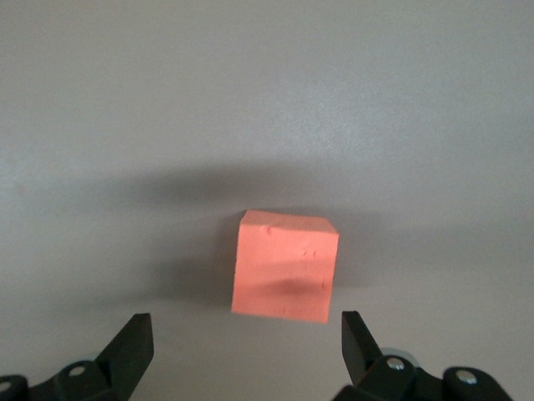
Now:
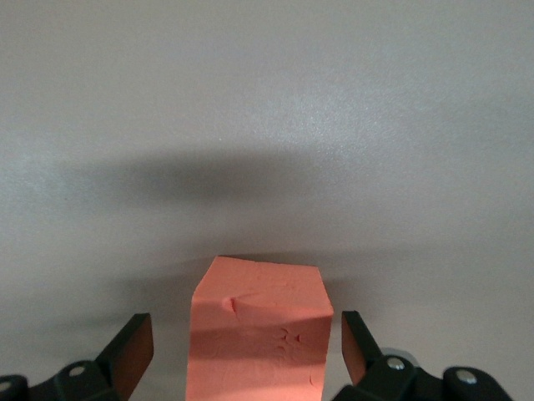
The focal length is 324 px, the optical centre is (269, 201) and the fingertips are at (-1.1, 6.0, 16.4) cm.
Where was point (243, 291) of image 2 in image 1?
[274, 224]
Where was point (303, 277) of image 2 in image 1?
[316, 220]
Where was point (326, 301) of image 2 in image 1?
[335, 230]
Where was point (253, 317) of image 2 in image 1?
[282, 238]
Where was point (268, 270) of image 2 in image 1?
[288, 218]
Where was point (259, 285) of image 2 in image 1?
[283, 223]
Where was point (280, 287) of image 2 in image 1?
[300, 224]
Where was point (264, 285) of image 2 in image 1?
[288, 224]
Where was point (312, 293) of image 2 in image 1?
[323, 229]
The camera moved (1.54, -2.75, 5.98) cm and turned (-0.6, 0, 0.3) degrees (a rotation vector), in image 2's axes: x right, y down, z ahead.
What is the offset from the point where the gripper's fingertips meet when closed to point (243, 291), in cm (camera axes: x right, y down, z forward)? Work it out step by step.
Same point in image 1: (274, 224)
Lens distortion: small
Without the rotation = (274, 224) rotated by (0.6, 0, -0.3) degrees = (274, 221)
Disparity in y = 221 - 291 = -70 px
Pixels from centre = 221 - 201 = 20 px
Depth = (focal length · move down - pixels from centre · move ahead) / disparity = (324 · (-2.75) - 20 · 5.98) / (-70) = (-891 - 119.6) / (-70) = -1010.6 / (-70) = 14.4 cm
Right of the camera = (x - centre x) · depth / focal length = (243 - 269) · 14.4 / 324 = -1.2 cm
Down from the camera = (y - centre y) · depth / focal length = (291 - 201) · 14.4 / 324 = 4.0 cm
Offset = (right, down, depth) - fingertips = (-1.2, 4.0, 14.4) - (-1.1, 6.0, 16.4) = (-0.1, -2.0, -2.0) cm
Is that point where the fingertips would close? no
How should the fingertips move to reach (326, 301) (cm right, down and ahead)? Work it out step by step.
Same point in image 1: (335, 230)
Lens distortion: small
Without the rotation = (335, 230) rotated by (0.6, 0, -0.3) degrees = (335, 226)
Disparity in y = 226 - 301 = -75 px
Pixels from centre = 226 - 201 = 25 px
Depth = (focal length · move down - pixels from centre · move ahead) / disparity = (324 · (-2.75) - 25 · 5.98) / (-75) = (-891 - 149.5) / (-75) = -1040.5 / (-75) = 13.9 cm
Right of the camera = (x - centre x) · depth / focal length = (326 - 269) · 13.9 / 324 = 2.4 cm
Down from the camera = (y - centre y) · depth / focal length = (301 - 201) · 13.9 / 324 = 4.3 cm
Offset = (right, down, depth) - fingertips = (2.4, 4.3, 13.9) - (-1.1, 6.0, 16.4) = (3.5, -1.7, -2.5) cm
Is that point where the fingertips would close? no
